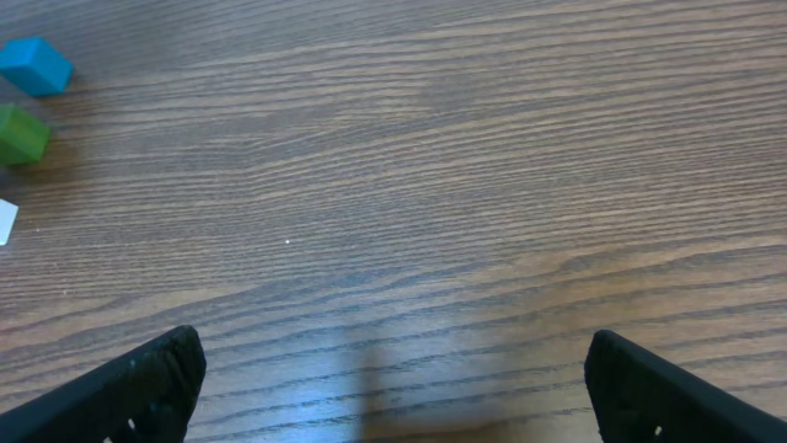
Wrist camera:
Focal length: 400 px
Question: Is the blue cube @ <33, 67> neither left of the centre nor in the exact middle of the photo?
Answer: no

Question: If the robot grabbed at the view's centre and missed the blue cube @ <33, 67>, which way should the next attempt move, right or left?
Answer: left

